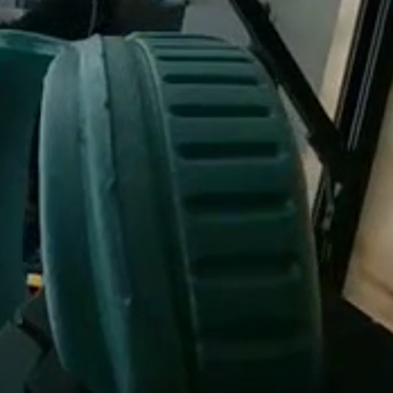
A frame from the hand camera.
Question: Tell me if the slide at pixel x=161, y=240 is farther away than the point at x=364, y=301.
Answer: nope

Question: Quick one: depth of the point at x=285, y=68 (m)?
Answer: 0.698 metres

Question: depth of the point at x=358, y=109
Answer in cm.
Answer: 74.1 centimetres

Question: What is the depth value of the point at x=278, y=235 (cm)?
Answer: 7.1 centimetres

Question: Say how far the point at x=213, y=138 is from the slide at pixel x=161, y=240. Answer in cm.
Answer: 1.3 centimetres

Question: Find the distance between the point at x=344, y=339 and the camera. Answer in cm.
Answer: 7.5 centimetres

